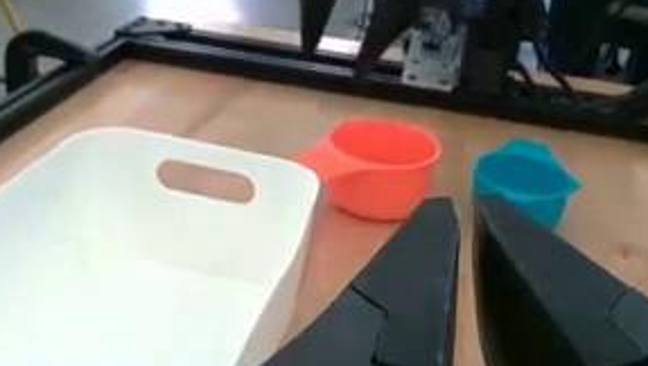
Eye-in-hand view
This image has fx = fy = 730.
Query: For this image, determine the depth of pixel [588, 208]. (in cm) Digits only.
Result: 55.5
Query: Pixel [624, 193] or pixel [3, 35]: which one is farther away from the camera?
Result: pixel [3, 35]
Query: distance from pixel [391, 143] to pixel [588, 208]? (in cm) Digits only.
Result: 16.1
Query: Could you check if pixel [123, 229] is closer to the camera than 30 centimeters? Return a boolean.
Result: false
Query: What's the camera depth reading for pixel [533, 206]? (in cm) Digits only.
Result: 48.0
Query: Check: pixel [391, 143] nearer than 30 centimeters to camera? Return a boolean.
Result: false
